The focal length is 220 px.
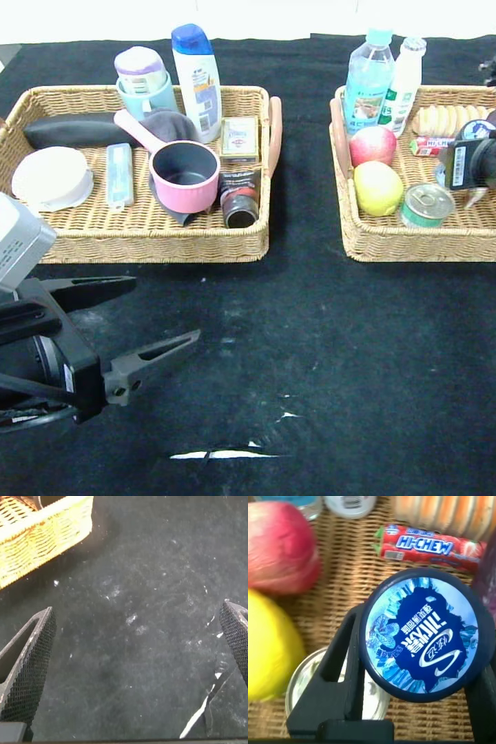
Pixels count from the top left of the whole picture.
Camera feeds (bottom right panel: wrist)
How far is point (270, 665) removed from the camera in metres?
0.15

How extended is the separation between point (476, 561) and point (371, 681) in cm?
14.7

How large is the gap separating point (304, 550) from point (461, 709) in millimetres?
179

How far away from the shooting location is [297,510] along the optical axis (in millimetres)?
166

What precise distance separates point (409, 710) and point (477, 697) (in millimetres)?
102

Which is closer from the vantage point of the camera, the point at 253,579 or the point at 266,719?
the point at 253,579

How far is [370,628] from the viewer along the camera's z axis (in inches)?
3.59

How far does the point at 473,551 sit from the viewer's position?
0.666ft

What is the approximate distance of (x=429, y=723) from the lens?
0.18m

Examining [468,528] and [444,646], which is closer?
[444,646]

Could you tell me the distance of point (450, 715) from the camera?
18.4 cm

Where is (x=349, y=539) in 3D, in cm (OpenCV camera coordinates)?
(-2.2, -8.1, 22.9)

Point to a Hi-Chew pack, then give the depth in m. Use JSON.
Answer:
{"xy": [430, 546], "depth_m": 0.204}

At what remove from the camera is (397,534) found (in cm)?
20.6

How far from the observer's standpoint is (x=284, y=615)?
163 millimetres

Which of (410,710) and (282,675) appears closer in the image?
(282,675)

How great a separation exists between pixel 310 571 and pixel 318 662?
0.229ft

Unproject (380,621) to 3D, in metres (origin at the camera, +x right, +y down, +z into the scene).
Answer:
(0.004, 0.001, 0.091)

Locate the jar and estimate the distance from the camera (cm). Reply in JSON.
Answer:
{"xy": [421, 636], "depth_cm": 8.7}
